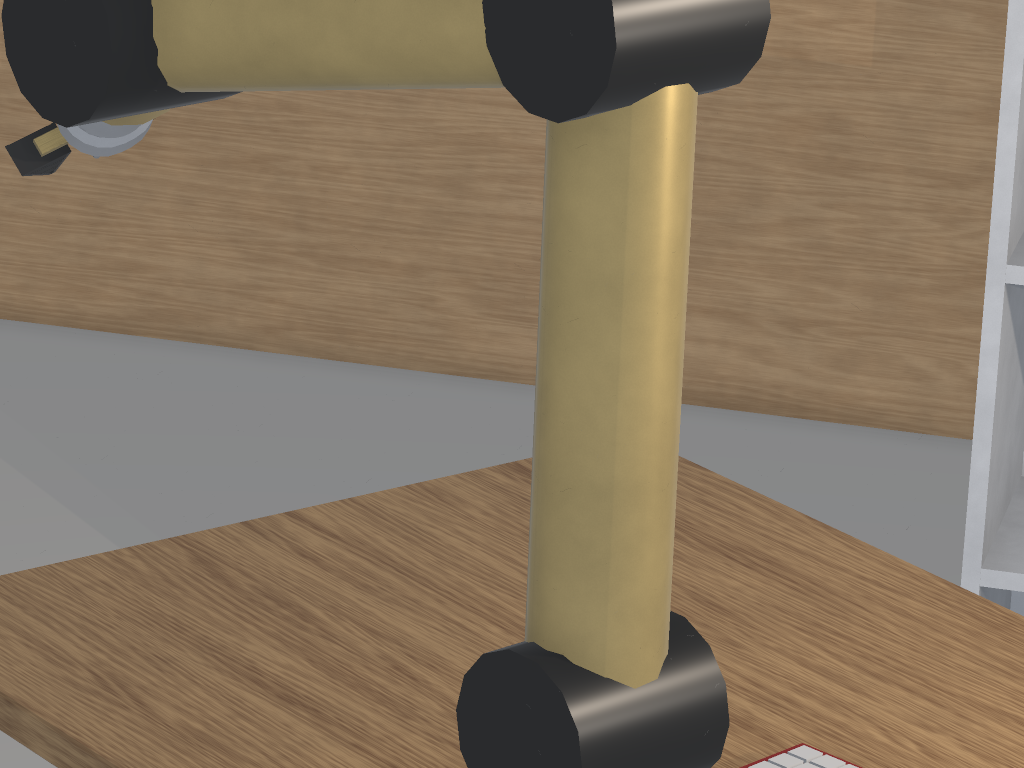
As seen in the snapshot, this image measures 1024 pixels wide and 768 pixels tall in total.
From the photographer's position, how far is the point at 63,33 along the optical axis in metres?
2.611

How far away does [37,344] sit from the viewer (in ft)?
18.853

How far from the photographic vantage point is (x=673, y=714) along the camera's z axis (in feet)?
8.457

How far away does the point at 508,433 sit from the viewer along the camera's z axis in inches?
216.53

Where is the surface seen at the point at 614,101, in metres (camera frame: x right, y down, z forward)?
(0.056, -0.155, 2.429)

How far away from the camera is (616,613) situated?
2.544 meters

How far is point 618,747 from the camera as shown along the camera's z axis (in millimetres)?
2550

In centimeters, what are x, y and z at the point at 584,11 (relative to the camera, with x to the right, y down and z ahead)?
(4.0, -20.3, 240.9)

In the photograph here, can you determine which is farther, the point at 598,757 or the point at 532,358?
the point at 532,358

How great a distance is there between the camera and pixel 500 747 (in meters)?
2.584

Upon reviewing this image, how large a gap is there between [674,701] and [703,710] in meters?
0.025

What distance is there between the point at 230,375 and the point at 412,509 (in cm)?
242.2

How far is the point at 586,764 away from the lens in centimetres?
253.4

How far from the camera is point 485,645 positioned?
3.018 metres

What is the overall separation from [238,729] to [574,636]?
389 millimetres

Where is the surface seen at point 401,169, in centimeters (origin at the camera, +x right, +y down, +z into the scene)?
(-14.1, -27.4, 563.2)

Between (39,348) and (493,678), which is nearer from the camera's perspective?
(493,678)

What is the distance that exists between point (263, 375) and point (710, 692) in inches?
122.38

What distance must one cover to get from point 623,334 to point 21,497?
110.41 inches

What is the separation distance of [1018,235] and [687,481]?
42.9 cm
